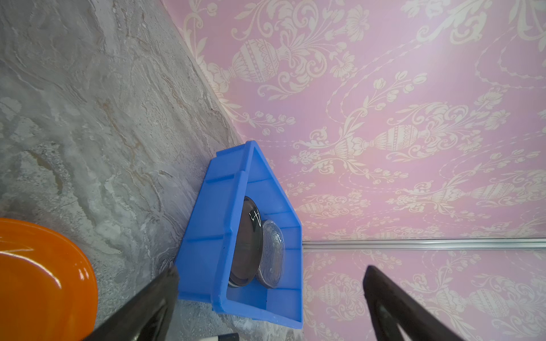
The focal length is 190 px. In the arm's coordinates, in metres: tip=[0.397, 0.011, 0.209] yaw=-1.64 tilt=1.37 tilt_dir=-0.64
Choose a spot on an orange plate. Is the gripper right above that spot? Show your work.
Orange plate: pixel (48, 281)
Going straight down, the gripper lands at: (56, 276)
Error right in the image ≈ -0.002 m
Error up in the image ≈ -0.003 m
Image right, in the arm's axes = (cos(yaw), sin(yaw)) = (cos(-1.64), sin(-1.64)) = (-0.069, -0.998)
Image up, in the arm's axes = (-sin(yaw), cos(yaw)) = (0.998, -0.069)
Move = error right × image right + error up × image up = -0.002 × (-0.069, -0.998) + (-0.003) × (0.998, -0.069) = (-0.003, 0.002) m
Target = tip + move = (0.397, 0.011) + (-0.003, 0.002) = (0.394, 0.013) m
Distance to move = √((-0.003)² + 0.002²) = 0.004 m
Lined up (within 0.02 m)? 0.004 < 0.02, so yes
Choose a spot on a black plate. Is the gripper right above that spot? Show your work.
Black plate: pixel (249, 245)
Going straight down, the gripper lands at: (56, 276)
Error right in the image ≈ 0.270 m
Error up in the image ≈ 0.054 m
Image right, in the arm's axes = (cos(yaw), sin(yaw)) = (cos(-1.64), sin(-1.64)) = (-0.069, -0.998)
Image up, in the arm's axes = (-sin(yaw), cos(yaw)) = (0.998, -0.069)
Move = error right × image right + error up × image up = 0.270 × (-0.069, -0.998) + 0.054 × (0.998, -0.069) = (0.035, -0.273) m
Target = tip + move = (0.397, 0.011) + (0.035, -0.273) = (0.432, -0.262) m
Distance to move = √(0.035² + (-0.273)²) = 0.275 m
Lined up (within 0.02 m)? 0.275 ≥ 0.02, so no
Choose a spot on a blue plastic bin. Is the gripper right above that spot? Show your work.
Blue plastic bin: pixel (239, 175)
Going straight down, the gripper lands at: (56, 276)
Error right in the image ≈ 0.124 m
Error up in the image ≈ 0.126 m
Image right, in the arm's axes = (cos(yaw), sin(yaw)) = (cos(-1.64), sin(-1.64)) = (-0.069, -0.998)
Image up, in the arm's axes = (-sin(yaw), cos(yaw)) = (0.998, -0.069)
Move = error right × image right + error up × image up = 0.124 × (-0.069, -0.998) + 0.126 × (0.998, -0.069) = (0.117, -0.132) m
Target = tip + move = (0.397, 0.011) + (0.117, -0.132) = (0.514, -0.121) m
Distance to move = √(0.117² + (-0.132)²) = 0.176 m
Lined up (within 0.02 m)? 0.176 ≥ 0.02, so no
